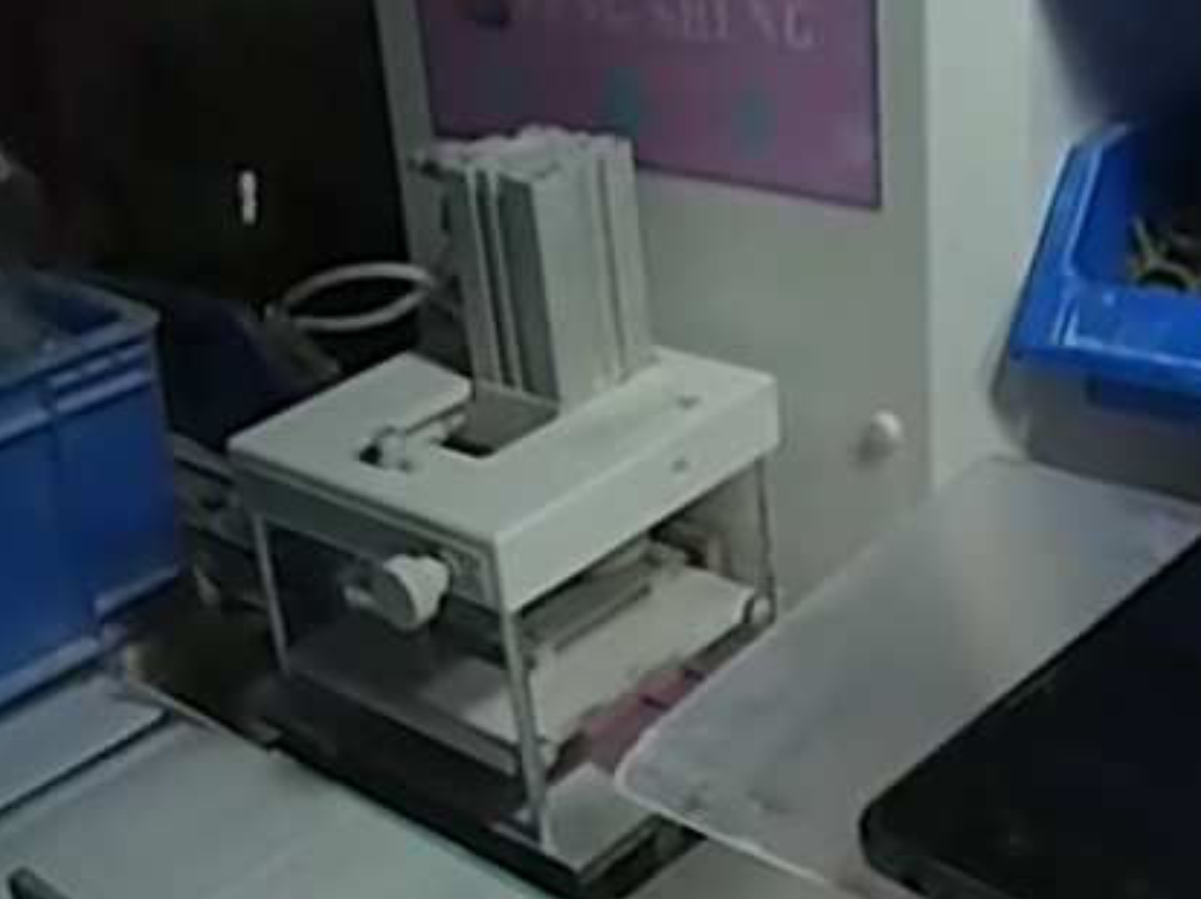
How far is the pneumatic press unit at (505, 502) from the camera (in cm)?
61.2
